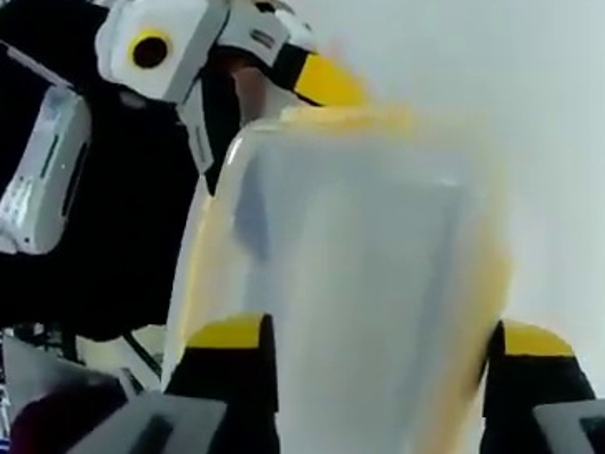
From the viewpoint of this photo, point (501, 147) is 16 cm away.
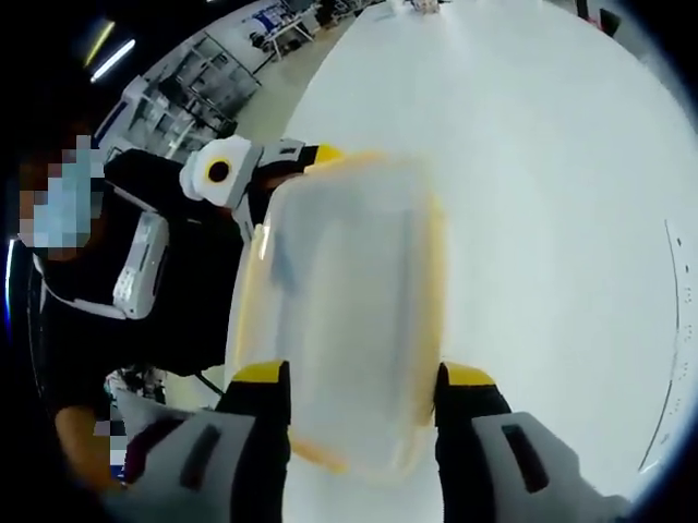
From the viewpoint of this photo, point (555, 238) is 17 cm away.
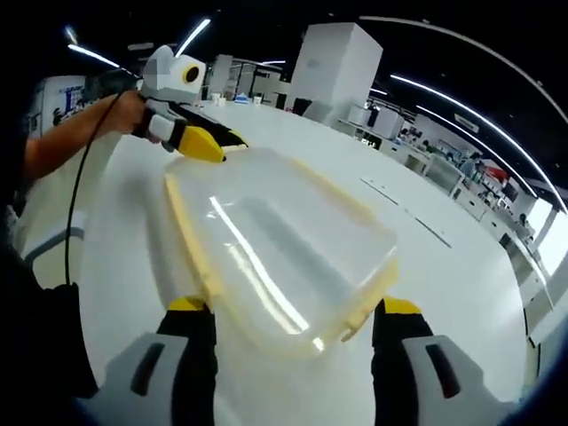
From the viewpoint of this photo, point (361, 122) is 235 cm away.
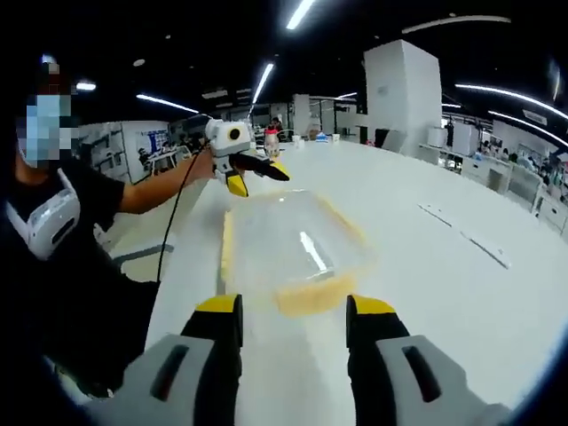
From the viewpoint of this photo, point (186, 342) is 5 cm away.
